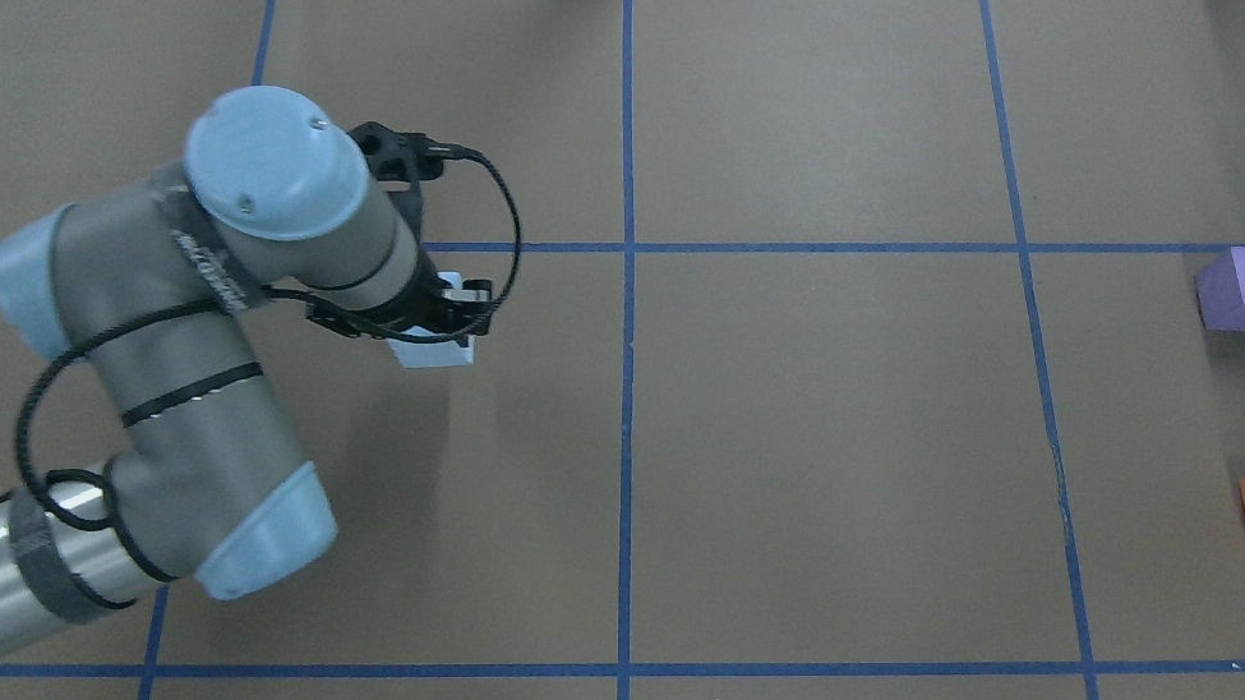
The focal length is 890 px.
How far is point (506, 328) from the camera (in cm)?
86.7
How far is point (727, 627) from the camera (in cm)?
77.2
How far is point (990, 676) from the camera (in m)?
0.760
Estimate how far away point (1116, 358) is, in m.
0.860
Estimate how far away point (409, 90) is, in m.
0.964
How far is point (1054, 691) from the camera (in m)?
0.758
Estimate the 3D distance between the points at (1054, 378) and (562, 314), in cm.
47.6
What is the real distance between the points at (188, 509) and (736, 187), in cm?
62.5
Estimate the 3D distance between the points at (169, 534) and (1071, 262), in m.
0.823
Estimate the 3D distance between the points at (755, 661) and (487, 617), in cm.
23.3
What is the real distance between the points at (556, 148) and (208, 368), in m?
0.542
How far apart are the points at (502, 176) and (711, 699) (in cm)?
54.3
